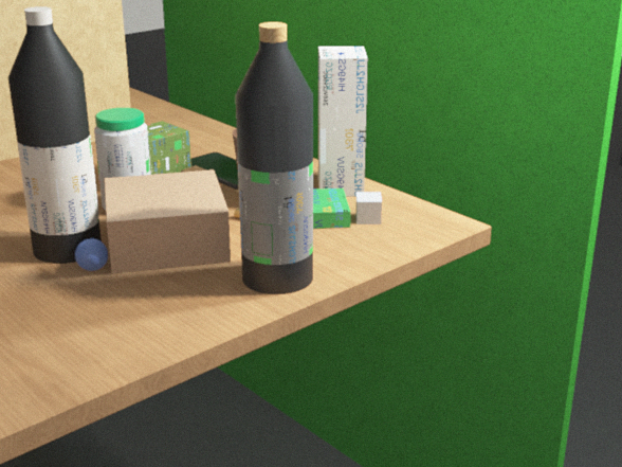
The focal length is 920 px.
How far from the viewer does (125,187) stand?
1222mm

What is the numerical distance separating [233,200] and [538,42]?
538 millimetres

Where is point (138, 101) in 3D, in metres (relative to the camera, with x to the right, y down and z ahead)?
(-0.344, -0.263, 1.840)

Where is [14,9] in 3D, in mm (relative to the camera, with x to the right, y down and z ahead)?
(-465, -352, 1457)

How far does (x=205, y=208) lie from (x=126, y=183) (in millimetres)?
142

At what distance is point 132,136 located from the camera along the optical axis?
1.271 metres

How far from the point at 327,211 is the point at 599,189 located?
0.464 meters

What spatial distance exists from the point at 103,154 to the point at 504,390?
87.0 cm

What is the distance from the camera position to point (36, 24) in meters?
1.081

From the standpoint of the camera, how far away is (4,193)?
139.6 centimetres

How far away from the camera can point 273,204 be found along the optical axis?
3.454 ft

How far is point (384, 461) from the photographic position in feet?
6.705

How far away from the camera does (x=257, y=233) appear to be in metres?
1.073

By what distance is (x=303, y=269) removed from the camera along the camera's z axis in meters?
1.102

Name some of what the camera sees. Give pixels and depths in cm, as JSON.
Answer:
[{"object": "box", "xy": [342, 118], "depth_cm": 132.9}, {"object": "bottle", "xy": [53, 142], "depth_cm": 111.2}]
